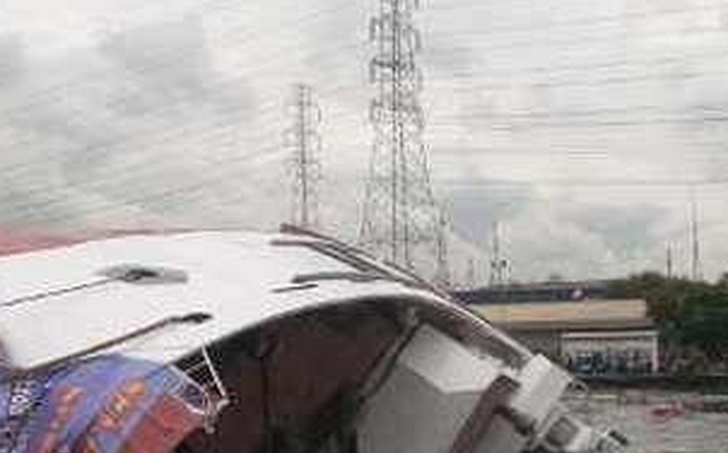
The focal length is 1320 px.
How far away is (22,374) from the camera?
41.0ft

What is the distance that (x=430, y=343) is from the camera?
2382cm

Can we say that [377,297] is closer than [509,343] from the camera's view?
Yes

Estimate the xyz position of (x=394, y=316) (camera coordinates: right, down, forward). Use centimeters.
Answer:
(53, 160, 2339)

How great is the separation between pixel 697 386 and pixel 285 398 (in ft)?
154

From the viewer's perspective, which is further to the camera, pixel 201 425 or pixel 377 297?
pixel 377 297

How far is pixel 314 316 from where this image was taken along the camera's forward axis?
20.9 metres

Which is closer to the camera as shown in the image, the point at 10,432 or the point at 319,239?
the point at 10,432

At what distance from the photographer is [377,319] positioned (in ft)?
75.6

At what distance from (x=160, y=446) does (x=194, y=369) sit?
296cm

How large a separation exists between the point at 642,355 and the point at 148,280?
6062 cm

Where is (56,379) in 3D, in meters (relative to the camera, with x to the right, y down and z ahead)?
(-3.10, 1.54, 13.16)

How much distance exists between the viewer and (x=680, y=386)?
2579 inches

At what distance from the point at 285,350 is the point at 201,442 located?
2156 millimetres

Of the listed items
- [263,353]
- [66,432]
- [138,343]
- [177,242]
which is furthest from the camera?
[177,242]

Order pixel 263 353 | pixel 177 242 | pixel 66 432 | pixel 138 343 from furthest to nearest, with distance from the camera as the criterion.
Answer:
1. pixel 177 242
2. pixel 263 353
3. pixel 138 343
4. pixel 66 432

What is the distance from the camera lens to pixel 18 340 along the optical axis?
1654 centimetres

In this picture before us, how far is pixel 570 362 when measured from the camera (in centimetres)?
7577

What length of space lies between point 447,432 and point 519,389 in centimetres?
328

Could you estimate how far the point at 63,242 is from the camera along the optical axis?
23737mm

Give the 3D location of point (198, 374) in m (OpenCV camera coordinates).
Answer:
(-2.21, 1.98, 17.54)

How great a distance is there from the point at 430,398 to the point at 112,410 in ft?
38.9

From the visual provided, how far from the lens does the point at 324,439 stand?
23.6 meters
